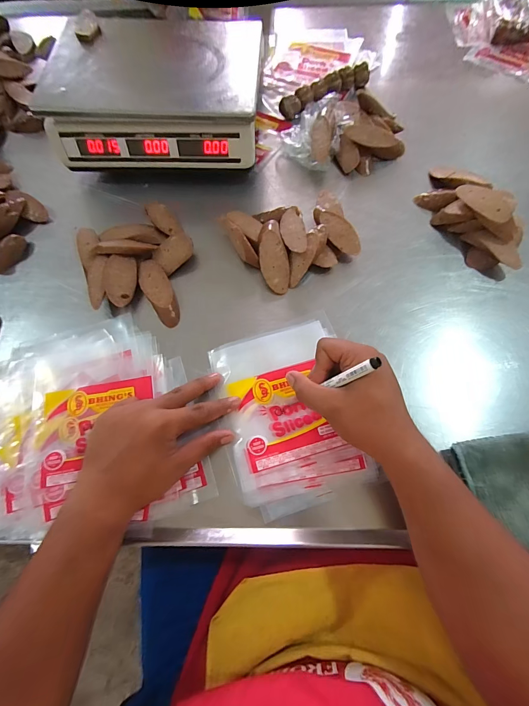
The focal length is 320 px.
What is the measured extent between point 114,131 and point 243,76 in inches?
8.34

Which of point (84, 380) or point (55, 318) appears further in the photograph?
point (55, 318)

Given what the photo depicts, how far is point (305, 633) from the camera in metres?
0.362

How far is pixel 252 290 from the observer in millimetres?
464

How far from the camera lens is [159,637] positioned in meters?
0.399

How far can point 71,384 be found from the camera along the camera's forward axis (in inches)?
15.88

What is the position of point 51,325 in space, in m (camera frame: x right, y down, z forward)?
(-0.297, -0.039, 0.447)

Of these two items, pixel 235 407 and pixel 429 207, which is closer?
pixel 235 407

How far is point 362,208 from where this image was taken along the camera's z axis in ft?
1.709

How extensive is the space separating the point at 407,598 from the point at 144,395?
39.0cm

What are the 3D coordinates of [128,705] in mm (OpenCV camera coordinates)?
(-162, 420, 379)

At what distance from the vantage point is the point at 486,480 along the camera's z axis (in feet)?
1.141

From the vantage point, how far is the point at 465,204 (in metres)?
0.461

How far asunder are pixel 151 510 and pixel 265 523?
128 mm

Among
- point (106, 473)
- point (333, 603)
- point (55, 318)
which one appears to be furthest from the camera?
point (55, 318)

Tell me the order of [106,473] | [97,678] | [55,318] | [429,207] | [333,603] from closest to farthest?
[106,473] < [333,603] < [55,318] < [429,207] < [97,678]

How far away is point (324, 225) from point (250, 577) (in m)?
0.482

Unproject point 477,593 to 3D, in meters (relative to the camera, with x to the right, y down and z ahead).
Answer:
(0.170, 0.192, 0.254)

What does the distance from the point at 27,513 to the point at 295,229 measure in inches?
18.80

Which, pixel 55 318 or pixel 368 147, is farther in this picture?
pixel 368 147

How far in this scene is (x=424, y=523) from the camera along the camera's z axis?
28.6cm

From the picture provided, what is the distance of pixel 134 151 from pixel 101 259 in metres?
0.199

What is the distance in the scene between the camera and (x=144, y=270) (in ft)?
1.502
